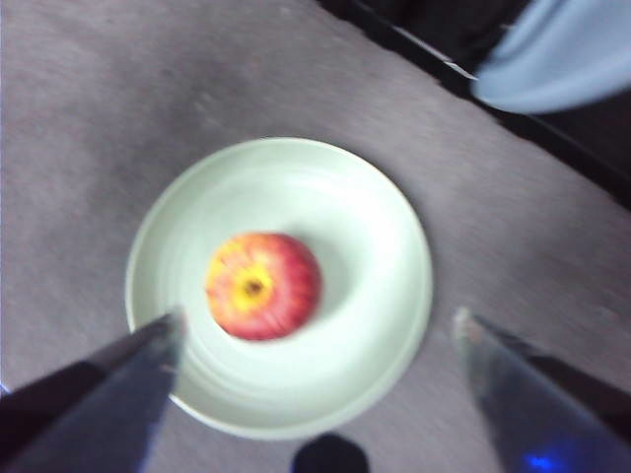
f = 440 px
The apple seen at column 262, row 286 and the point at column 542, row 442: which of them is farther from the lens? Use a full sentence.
Looking at the apple seen at column 262, row 286 and the point at column 542, row 442, the one further back is the apple seen at column 262, row 286.

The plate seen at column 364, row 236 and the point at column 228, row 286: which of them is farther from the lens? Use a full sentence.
Looking at the plate seen at column 364, row 236 and the point at column 228, row 286, the one further back is the plate seen at column 364, row 236.

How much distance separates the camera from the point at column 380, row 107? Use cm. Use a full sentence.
The point at column 380, row 107 lies at roughly 33.8 cm from the camera.

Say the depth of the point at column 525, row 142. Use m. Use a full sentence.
The point at column 525, row 142 sits 0.326 m from the camera.

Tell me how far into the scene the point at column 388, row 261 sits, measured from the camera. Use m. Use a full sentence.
Looking through the camera, the point at column 388, row 261 is about 0.303 m away.

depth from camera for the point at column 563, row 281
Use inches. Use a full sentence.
In this image, the depth of the point at column 563, row 281 is roughly 12.0 in.

